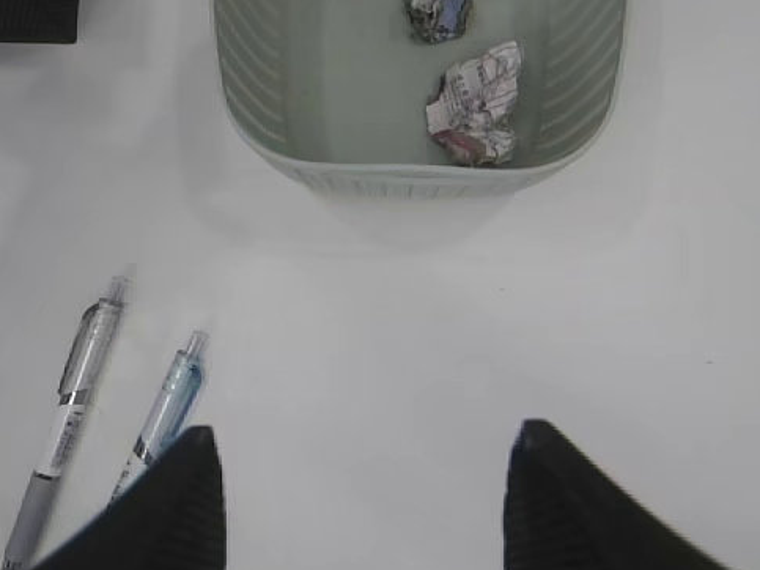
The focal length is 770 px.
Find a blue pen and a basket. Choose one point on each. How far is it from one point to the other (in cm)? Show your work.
Blue pen: at (183, 383), depth ≈ 35.9 cm
Basket: at (326, 77), depth ≈ 38.3 cm
Gap in the image plane ≈ 16.2 cm
Depth gap = 38.3 - 35.9 = 2.4 cm
Total distance = √(gap in the image plane² + depth gap²) = √(16.2² + 2.4²) = 16.4 cm
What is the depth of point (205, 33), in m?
0.389
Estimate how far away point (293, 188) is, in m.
0.378
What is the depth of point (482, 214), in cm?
37.4
